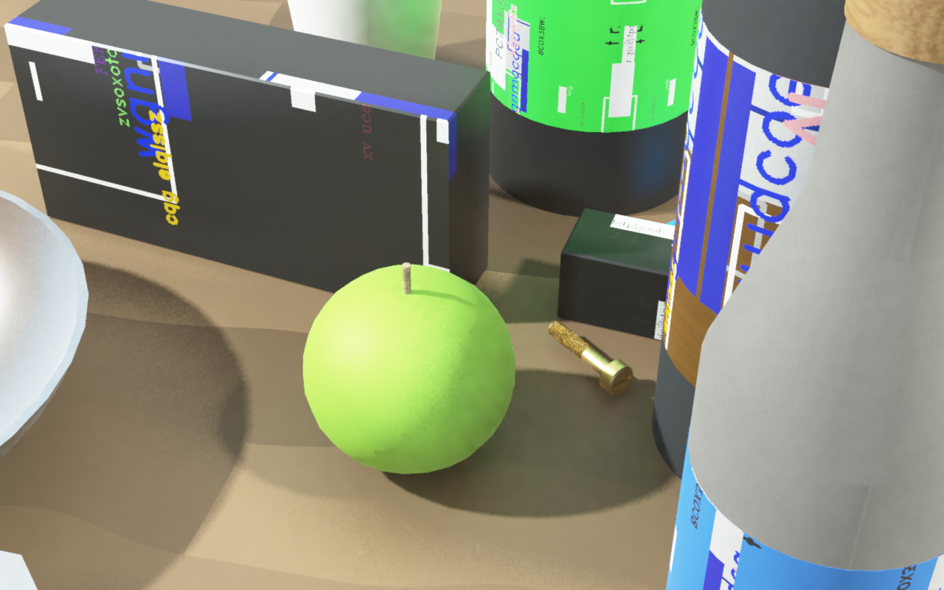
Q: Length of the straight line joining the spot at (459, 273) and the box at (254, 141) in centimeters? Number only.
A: 8.6
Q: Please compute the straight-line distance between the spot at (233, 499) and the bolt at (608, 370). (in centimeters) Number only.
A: 13.0
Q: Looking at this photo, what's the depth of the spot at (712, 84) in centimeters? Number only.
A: 35.6
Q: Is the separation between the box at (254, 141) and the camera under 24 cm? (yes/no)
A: No
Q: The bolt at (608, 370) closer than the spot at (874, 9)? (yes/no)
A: No
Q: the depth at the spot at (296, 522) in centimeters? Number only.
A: 42.0
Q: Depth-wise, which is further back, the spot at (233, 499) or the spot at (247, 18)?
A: spot at (247, 18)
